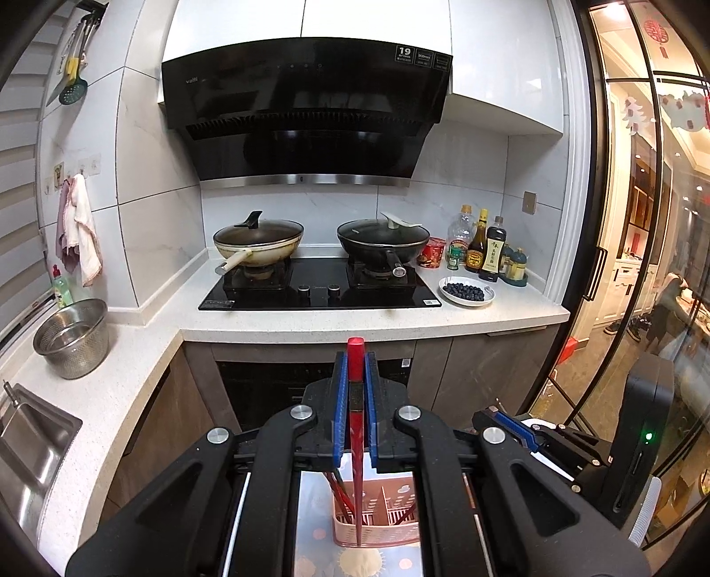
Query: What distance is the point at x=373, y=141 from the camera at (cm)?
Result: Approx. 91.1cm.
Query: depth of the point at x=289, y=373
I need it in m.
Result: Approx. 0.764m.
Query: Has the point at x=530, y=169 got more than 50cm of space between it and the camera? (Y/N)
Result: Y.
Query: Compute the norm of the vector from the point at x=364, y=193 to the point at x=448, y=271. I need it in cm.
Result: Approx. 49.4cm.
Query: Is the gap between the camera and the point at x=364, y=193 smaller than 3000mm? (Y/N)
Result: Y.
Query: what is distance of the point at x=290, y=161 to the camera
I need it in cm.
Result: Approx. 95.6cm.
